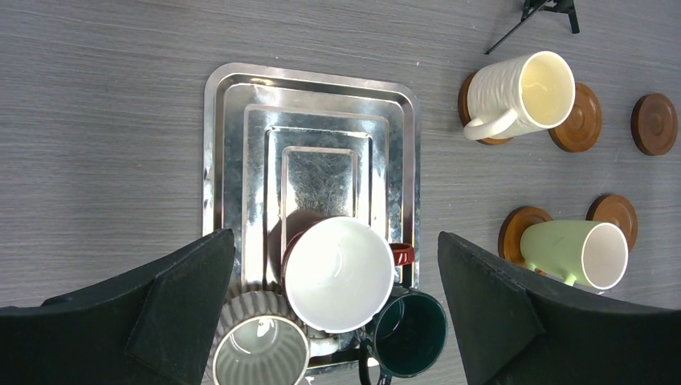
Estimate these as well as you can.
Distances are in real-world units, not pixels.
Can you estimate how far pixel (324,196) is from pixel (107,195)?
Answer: about 224 mm
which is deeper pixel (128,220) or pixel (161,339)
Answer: pixel (128,220)
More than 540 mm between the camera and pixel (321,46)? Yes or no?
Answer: no
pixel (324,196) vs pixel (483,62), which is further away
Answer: pixel (483,62)
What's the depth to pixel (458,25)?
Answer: about 478 mm
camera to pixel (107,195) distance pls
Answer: about 339 mm
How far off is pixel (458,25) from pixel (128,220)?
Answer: about 477 mm
